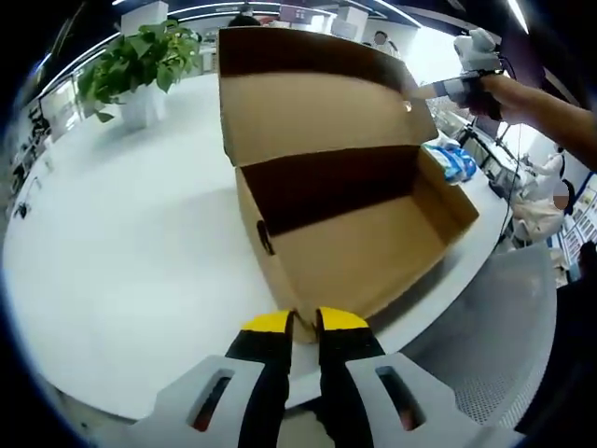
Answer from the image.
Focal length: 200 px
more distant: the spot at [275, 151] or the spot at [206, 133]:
spot at [206, 133]
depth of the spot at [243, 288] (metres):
0.193
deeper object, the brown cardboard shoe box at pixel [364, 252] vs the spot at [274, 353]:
brown cardboard shoe box at pixel [364, 252]
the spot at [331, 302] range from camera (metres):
0.196
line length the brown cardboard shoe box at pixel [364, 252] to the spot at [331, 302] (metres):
0.080
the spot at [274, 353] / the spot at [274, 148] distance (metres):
0.170
